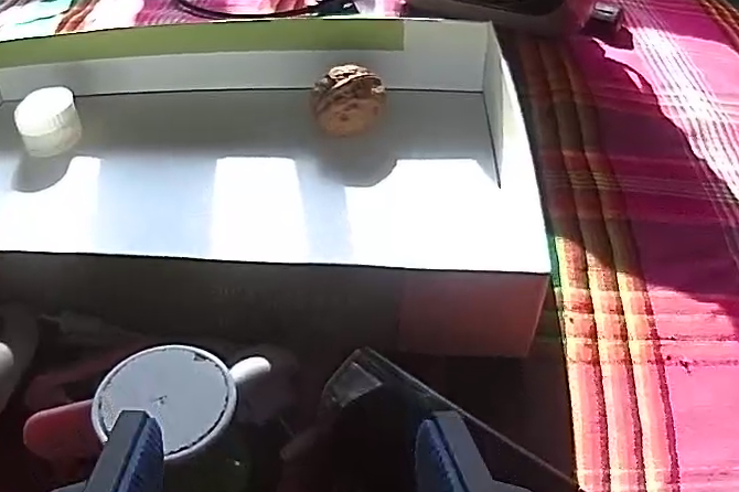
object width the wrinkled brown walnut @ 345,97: 3 cm
